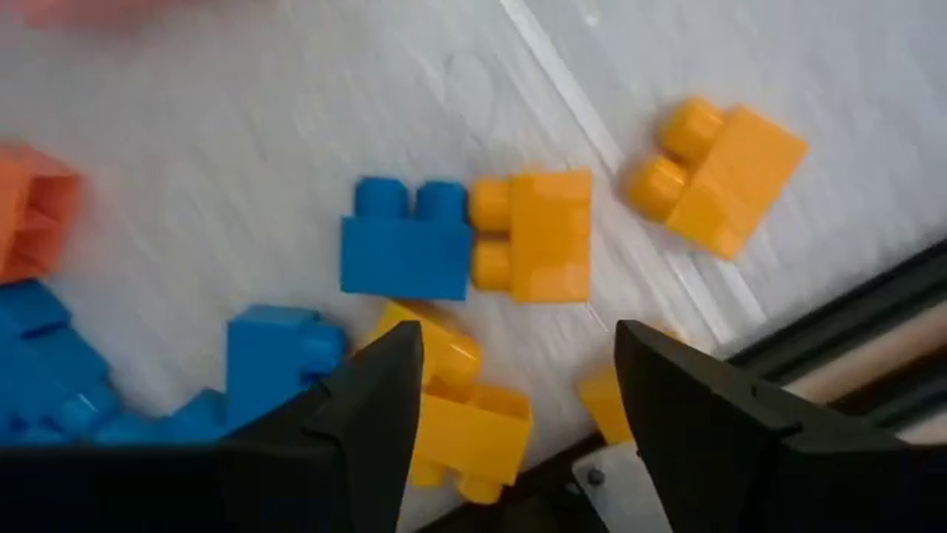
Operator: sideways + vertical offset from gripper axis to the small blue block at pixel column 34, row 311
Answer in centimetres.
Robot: The gripper should go 25.6 centimeters to the left and 6.3 centimeters down.
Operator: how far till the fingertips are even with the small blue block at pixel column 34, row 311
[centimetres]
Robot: The small blue block at pixel column 34, row 311: 14.3 centimeters.
